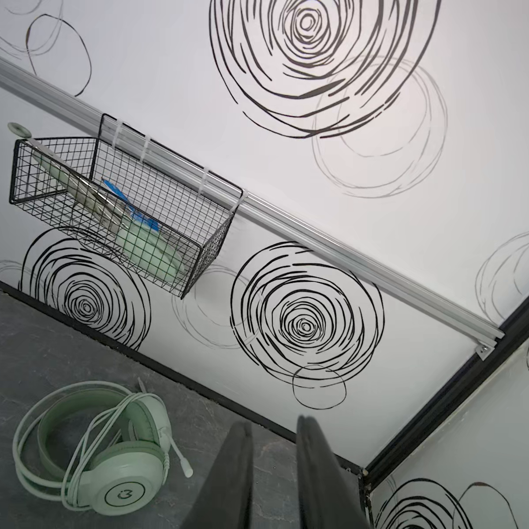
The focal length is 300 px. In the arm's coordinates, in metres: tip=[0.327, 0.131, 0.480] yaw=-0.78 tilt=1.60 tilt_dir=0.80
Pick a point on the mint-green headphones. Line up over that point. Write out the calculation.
Mint-green headphones: at (110, 482)
Where the gripper would land: below the picture
Offset right in the picture ≈ -0.060 m
Offset up in the picture ≈ 0.180 m
Picture right, in the arm's axes = (cos(yaw), sin(yaw)) = (cos(-0.78), sin(-0.78)) = (0.711, -0.703)
Picture up, in the arm's axes = (-sin(yaw), cos(yaw)) = (0.703, 0.711)
Move = offset right × picture right + offset up × picture up = -0.060 × (0.711, -0.703) + 0.180 × (0.703, 0.711) = (0.084, 0.170) m
New position = tip + move = (0.327, 0.131) + (0.084, 0.170) = (0.411, 0.301) m
Distance to move = √(0.084² + 0.170²) = 0.190 m
Lined up before moving (within 0.02 m)? 0.190 ≥ 0.02, so no
